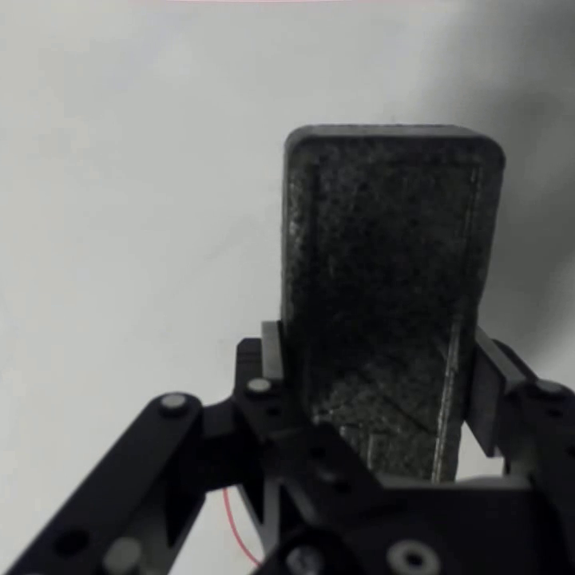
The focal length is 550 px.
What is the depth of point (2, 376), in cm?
27.2
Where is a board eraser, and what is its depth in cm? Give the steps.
Location: (390, 186)
Opposite edges: (283, 280), (476, 309)
Apparent size = sqrt((476 - 283)**2 + (309 - 280)**2) = 195 px
Actual size ~ 5.1 cm
Depth = focal length * actual size / apparent size = 550 * 5.1 / 195 = 14.4 cm
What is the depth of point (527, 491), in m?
0.094
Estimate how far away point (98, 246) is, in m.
0.256
